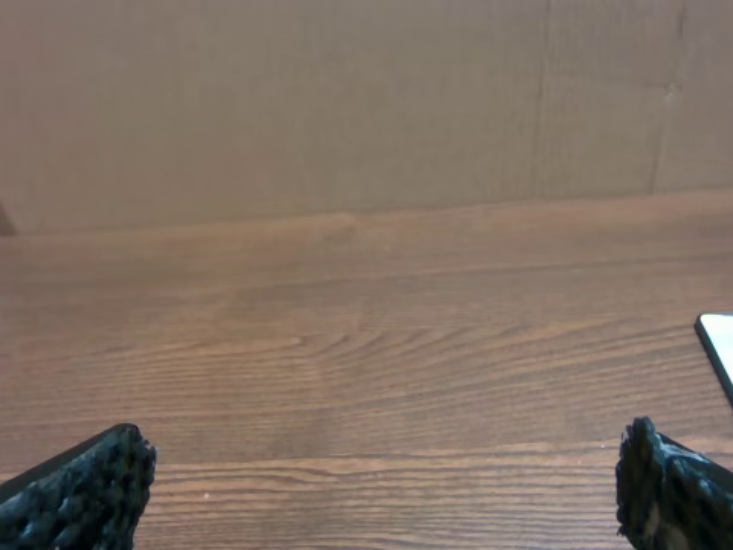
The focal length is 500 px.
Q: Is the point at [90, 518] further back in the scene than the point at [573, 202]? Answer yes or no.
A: no
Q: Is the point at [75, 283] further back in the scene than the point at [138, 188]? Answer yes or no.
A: no
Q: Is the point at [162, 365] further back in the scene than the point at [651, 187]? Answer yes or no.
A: no
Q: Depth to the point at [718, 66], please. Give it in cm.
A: Close to 52.6 centimetres.
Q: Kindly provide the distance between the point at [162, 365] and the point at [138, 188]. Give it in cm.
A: ~32.5 centimetres
